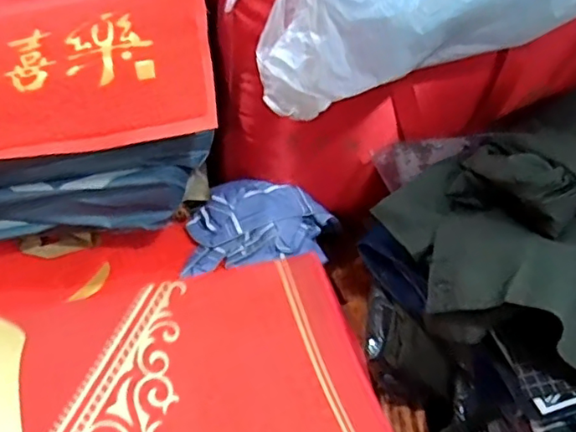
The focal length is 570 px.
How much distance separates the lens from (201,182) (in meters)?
0.931

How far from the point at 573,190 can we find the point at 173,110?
18.67 inches

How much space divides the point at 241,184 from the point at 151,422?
517 millimetres

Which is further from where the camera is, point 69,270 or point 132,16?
point 69,270

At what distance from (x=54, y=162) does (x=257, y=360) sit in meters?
0.432

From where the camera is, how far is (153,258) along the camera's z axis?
888 millimetres

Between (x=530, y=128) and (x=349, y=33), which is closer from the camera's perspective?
(x=349, y=33)

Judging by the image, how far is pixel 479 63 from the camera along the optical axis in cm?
77.3

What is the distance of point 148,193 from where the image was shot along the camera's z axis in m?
0.807

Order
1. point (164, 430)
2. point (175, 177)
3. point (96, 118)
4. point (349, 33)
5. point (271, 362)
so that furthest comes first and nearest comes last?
point (175, 177) > point (96, 118) > point (349, 33) > point (271, 362) > point (164, 430)

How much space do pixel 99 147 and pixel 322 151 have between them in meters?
0.344

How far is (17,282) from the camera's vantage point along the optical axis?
0.841m

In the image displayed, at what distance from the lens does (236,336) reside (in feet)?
1.661

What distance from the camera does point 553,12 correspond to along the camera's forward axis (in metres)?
0.677

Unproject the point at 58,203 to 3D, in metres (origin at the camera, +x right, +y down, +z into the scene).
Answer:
(-0.341, -0.018, 0.822)

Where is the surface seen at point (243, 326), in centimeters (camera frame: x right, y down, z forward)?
(-4.2, 10.1, 51.5)

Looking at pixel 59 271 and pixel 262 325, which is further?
pixel 59 271

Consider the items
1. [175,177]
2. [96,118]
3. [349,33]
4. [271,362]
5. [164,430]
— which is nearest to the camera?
[164,430]

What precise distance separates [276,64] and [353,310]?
406 mm

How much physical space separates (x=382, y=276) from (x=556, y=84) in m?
0.358

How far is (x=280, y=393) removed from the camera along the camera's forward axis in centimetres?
49.2

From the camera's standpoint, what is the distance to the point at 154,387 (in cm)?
45.6

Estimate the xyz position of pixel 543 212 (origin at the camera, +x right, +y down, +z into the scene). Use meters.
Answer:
(0.248, -0.003, 0.567)
